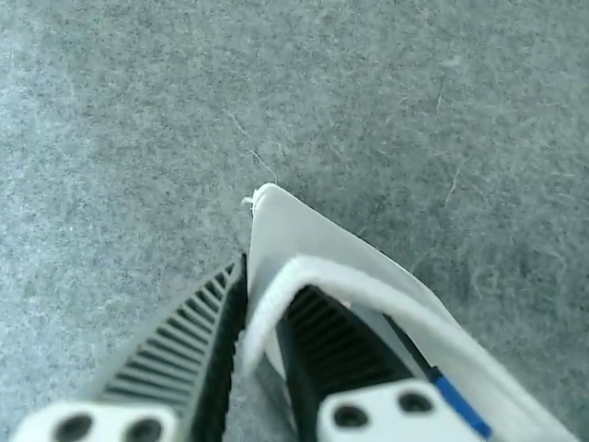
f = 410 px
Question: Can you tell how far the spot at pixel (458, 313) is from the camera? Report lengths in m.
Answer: 0.316 meters

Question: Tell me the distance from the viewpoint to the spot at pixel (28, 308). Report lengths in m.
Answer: 0.279 meters

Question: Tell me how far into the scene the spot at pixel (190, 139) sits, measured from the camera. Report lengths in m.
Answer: 0.318 meters

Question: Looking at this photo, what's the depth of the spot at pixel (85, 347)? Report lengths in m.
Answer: 0.277 meters

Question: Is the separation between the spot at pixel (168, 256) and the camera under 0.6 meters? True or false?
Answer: True

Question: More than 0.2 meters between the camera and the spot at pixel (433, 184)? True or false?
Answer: True

